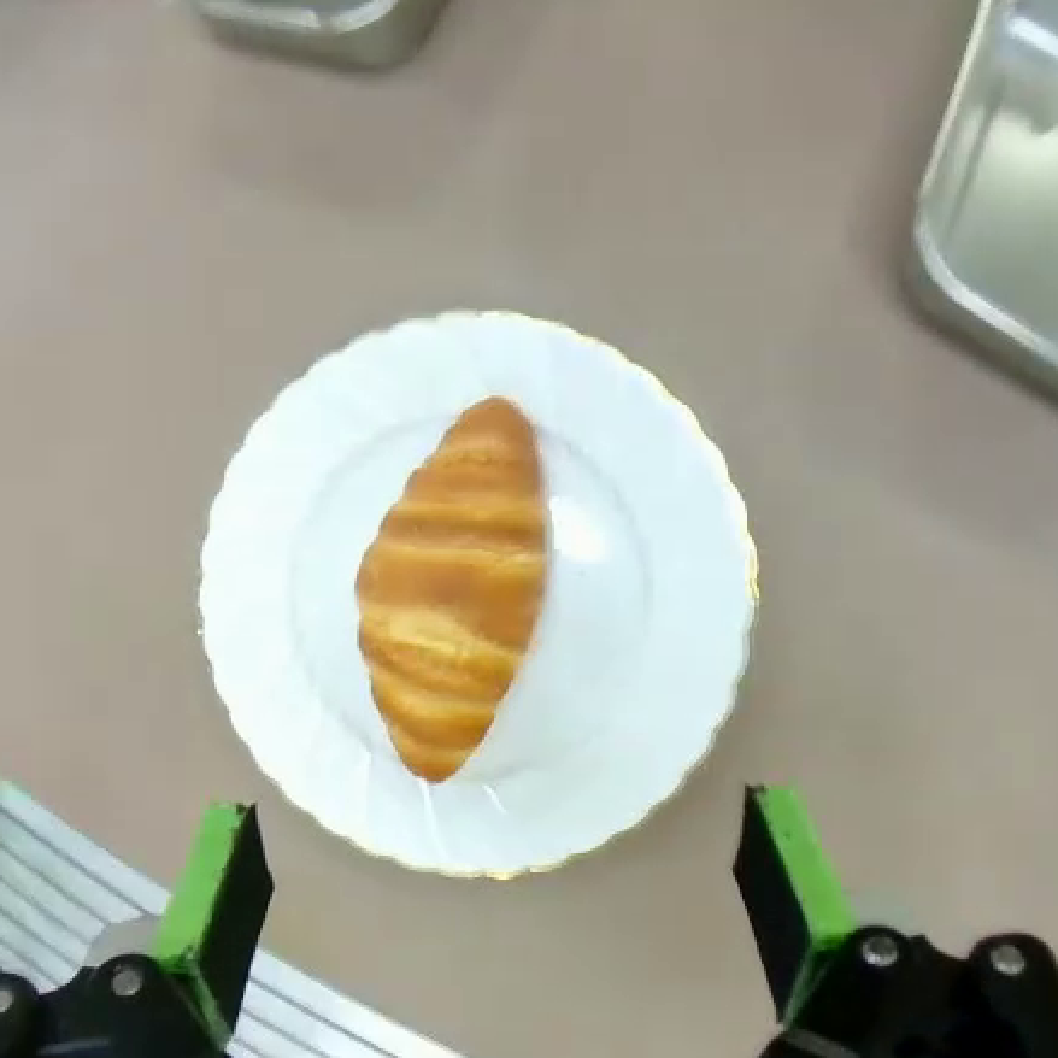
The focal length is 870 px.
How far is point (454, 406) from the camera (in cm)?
33.5
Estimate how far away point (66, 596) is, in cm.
39.2
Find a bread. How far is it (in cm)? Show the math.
Pixel: (456, 586)
Edges: (386, 723), (534, 428)
Apparent size = √((534 − 386)² + (723 − 428)²) = 330 px
Real size ≈ 12.5 cm
Distance from the camera = focal length × real size ÷ apparent size = 870 × 12.5 ÷ 330 = 33.0 cm
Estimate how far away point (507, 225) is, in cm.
33.6
